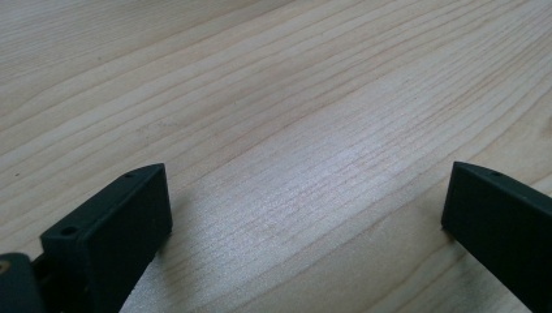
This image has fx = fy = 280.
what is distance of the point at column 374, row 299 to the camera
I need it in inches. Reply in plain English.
From where the picture was taken, the point at column 374, row 299 is about 3.9in away.
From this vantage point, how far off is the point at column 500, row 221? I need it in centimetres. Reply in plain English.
The point at column 500, row 221 lies at roughly 6.9cm from the camera.
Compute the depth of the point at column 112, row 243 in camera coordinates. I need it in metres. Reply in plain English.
The camera sees the point at column 112, row 243 at a depth of 0.062m.
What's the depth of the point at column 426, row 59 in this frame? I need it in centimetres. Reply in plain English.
The camera sees the point at column 426, row 59 at a depth of 15.3cm.
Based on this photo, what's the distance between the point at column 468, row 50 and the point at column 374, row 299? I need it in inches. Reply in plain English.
The 3D distance between the point at column 468, row 50 and the point at column 374, row 299 comes to 5.6in.
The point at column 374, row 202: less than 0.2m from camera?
yes
